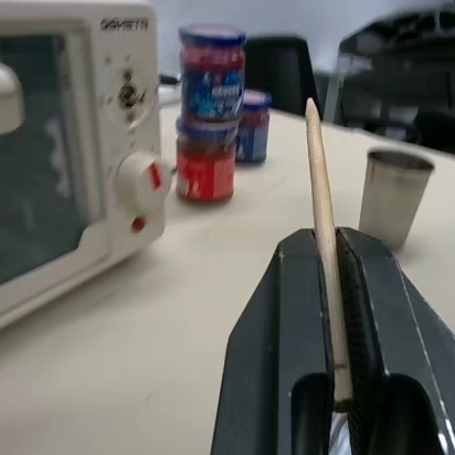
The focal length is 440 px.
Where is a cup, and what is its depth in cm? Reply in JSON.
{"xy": [395, 198], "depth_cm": 38.7}
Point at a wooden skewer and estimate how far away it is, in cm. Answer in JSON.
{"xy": [324, 225], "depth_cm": 9.7}
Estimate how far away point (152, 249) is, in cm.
36.7
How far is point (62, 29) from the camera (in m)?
0.204
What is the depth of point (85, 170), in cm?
25.6
